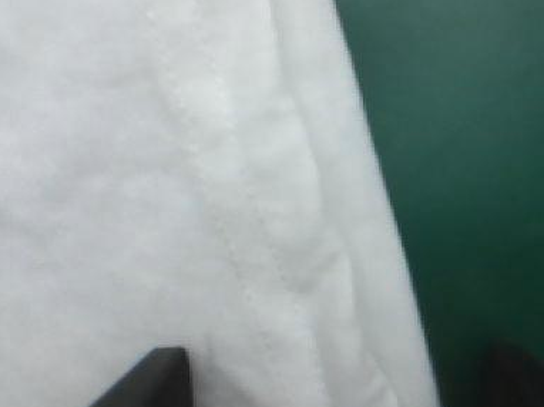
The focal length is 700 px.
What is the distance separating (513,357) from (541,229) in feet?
0.069

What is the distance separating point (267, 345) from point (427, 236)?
0.031 metres

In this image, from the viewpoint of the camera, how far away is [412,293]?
113 mm

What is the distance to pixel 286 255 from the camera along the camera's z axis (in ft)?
0.362

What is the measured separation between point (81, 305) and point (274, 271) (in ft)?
0.102

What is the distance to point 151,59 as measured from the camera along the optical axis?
10.5 cm

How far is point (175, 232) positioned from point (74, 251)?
0.052ft

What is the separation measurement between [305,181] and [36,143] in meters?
0.040

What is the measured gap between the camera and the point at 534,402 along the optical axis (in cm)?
9.2

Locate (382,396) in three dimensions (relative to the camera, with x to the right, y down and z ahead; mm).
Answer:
(19, 33, 117)

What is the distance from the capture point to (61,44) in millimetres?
106

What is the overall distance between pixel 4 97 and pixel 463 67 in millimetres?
68

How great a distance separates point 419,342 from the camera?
0.115 meters

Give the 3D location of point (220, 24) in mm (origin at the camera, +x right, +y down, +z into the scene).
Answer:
(-7, -26, 104)

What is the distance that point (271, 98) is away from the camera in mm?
106

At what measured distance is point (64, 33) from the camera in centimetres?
10.6

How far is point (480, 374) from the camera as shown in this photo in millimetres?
115

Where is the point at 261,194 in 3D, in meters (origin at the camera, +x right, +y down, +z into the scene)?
(-0.002, -0.001, 0.108)
